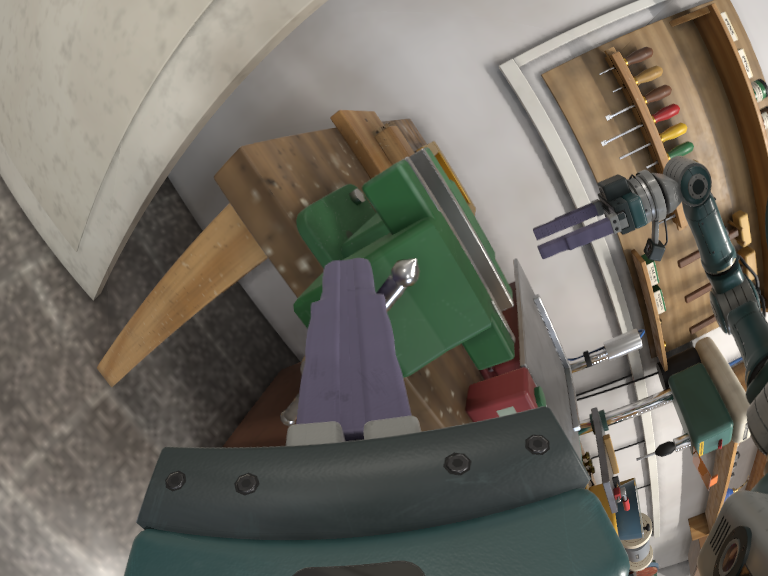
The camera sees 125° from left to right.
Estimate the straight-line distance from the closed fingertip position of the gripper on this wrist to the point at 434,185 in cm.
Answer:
11.7

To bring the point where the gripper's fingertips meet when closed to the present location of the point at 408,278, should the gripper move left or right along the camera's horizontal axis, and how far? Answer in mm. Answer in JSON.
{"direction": "right", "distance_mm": 27}

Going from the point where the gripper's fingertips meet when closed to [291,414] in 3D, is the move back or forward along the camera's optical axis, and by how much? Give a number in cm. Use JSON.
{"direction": "forward", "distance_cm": 5.6}

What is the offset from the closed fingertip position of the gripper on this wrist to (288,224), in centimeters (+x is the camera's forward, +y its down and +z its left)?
(12.5, -4.9, 6.5)

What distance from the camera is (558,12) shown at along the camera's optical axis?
580 millimetres

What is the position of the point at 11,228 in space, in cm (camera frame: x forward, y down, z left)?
(57.9, -16.7, 104.8)

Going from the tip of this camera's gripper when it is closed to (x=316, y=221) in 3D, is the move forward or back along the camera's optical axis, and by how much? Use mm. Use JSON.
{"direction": "forward", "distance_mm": 126}

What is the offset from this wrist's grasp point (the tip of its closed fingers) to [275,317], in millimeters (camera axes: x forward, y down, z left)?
(1122, 118, 395)

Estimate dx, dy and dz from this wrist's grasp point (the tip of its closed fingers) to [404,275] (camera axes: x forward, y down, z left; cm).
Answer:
(-2.1, 0.1, -2.5)

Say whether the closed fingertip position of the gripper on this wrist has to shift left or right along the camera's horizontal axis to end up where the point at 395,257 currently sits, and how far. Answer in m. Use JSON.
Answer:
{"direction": "right", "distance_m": 0.023}

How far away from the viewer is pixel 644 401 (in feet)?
2.67

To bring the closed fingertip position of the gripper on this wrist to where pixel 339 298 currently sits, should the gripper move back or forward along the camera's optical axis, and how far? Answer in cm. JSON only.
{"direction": "back", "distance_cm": 3.7}

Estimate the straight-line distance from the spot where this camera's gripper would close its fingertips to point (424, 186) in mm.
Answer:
74

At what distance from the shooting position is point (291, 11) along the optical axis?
312 millimetres

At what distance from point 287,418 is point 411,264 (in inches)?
5.94

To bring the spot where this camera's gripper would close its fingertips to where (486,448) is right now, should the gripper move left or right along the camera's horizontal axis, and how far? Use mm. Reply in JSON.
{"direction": "right", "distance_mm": 35}

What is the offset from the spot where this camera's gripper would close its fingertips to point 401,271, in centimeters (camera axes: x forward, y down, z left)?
(-2.0, -0.1, -2.4)

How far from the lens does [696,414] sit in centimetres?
62.6
